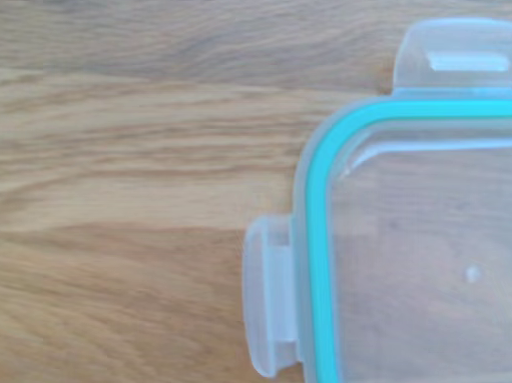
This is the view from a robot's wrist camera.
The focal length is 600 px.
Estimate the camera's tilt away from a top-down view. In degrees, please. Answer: 15
